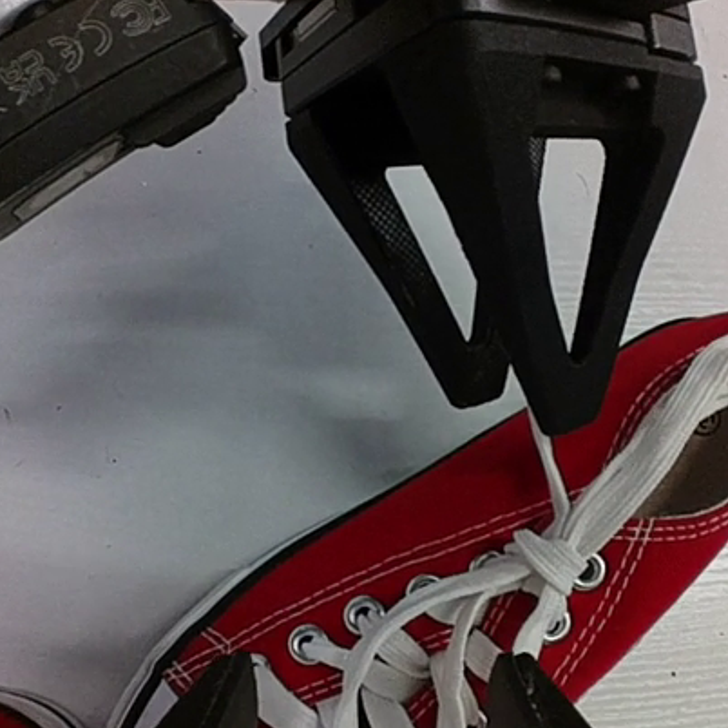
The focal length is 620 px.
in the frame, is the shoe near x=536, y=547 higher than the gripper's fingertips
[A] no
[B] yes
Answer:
B
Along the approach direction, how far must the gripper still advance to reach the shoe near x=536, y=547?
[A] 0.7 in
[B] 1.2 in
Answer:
B
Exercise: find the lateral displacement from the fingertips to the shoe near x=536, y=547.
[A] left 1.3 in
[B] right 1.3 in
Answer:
B
